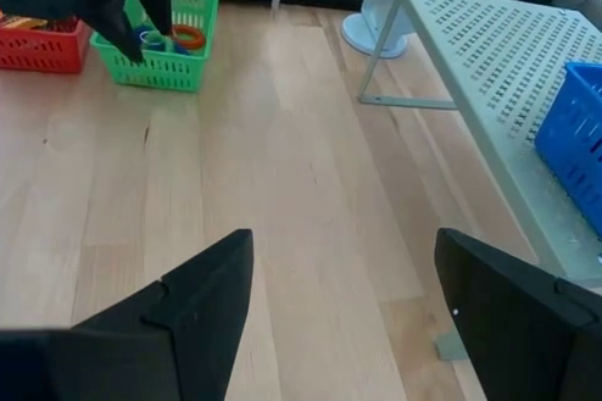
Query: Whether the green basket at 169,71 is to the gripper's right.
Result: No
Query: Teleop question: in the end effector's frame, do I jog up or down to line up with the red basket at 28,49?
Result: up
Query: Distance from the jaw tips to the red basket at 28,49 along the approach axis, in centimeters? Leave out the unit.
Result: 32.0
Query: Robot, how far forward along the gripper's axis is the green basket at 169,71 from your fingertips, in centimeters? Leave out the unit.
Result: 33.8
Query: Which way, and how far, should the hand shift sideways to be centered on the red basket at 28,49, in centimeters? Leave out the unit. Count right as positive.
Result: -29.8
